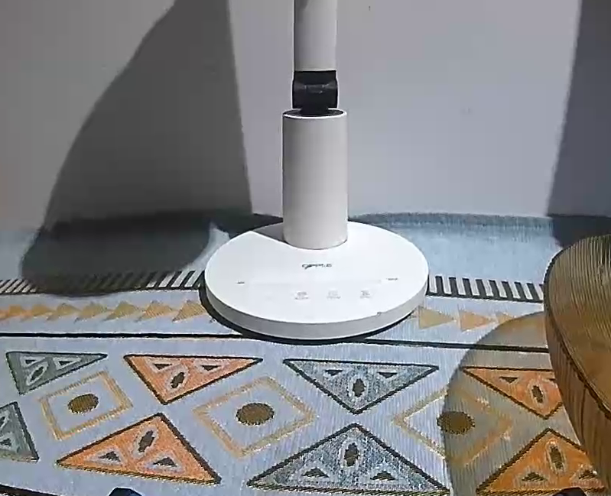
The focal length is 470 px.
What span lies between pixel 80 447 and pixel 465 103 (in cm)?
37.0

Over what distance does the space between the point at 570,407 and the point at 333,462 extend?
105 millimetres

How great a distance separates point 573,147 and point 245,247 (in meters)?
0.30

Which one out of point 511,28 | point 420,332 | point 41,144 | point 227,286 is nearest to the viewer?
point 420,332

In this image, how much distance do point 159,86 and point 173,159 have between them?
0.231 feet

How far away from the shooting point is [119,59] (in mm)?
385

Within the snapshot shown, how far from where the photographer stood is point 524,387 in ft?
0.76

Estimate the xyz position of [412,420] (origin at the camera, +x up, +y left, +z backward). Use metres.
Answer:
(-0.083, -0.052, -0.213)

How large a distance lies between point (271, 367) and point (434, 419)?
94 mm

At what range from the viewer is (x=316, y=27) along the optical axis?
0.974 ft

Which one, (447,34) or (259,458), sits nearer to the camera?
(259,458)

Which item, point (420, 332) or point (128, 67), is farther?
point (128, 67)

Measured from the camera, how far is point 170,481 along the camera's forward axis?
0.601 feet

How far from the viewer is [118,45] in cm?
38.0

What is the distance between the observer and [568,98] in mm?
351

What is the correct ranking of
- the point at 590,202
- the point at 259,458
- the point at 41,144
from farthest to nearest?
the point at 41,144 > the point at 590,202 > the point at 259,458

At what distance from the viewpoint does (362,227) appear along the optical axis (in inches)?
15.25

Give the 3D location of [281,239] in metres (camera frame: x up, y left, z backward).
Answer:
(0.007, 0.018, -0.369)

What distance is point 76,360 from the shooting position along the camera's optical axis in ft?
0.87

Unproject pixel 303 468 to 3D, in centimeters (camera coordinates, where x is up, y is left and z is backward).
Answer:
(-9.5, 0.2, -18.9)

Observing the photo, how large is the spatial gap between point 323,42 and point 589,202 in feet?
0.92

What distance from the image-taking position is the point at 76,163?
43.1 cm

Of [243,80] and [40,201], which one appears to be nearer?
[243,80]
